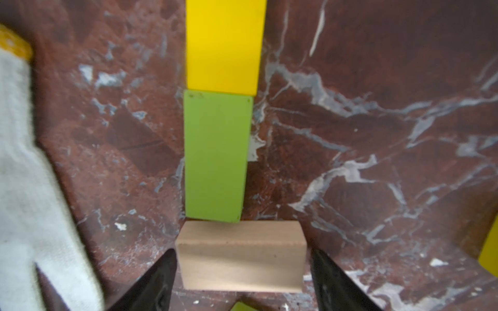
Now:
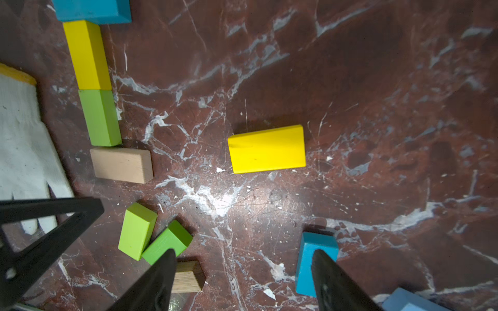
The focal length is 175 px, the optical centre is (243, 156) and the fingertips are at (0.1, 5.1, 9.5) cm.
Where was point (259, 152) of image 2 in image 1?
out of view
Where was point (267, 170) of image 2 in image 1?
out of view
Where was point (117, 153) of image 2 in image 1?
[251, 242]
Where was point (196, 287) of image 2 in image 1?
out of view
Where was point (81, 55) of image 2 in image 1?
out of view
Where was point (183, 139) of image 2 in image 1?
[389, 209]
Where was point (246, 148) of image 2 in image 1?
out of view
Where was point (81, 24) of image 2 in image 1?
out of view
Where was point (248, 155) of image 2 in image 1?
out of view
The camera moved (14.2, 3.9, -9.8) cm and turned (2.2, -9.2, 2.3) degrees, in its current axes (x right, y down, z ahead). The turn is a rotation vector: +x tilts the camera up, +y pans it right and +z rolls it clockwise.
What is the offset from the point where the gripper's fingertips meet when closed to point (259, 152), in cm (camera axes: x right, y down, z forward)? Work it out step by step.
In image 1: out of view, so can't triangulate
Depth by eye ≈ 14.3 cm
Right of the camera = (x − centre x) × depth ÷ focal length = (259 − 243) × 14.3 ÷ 175 = 1.3 cm
Down from the camera = (y − centre y) × depth ÷ focal length = (152 − 156) × 14.3 ÷ 175 = -0.3 cm
From the fingertips = (right, down, depth) − fingertips = (1.3, -0.3, 14.3) − (0.1, 5.1, 9.5) = (1.2, -5.4, 4.8) cm
Would the fingertips close on that exact spot? no
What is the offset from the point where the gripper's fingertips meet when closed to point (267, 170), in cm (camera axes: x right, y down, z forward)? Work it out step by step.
In image 1: out of view, so can't triangulate
Depth by eye ≈ 14.7 cm
Right of the camera = (x − centre x) × depth ÷ focal length = (267 − 243) × 14.7 ÷ 175 = 2.0 cm
Down from the camera = (y − centre y) × depth ÷ focal length = (170 − 156) × 14.7 ÷ 175 = 1.2 cm
From the fingertips = (right, down, depth) − fingertips = (2.0, 1.2, 14.7) − (0.1, 5.1, 9.5) = (1.9, -3.9, 5.2) cm
Would the fingertips close on that exact spot? no
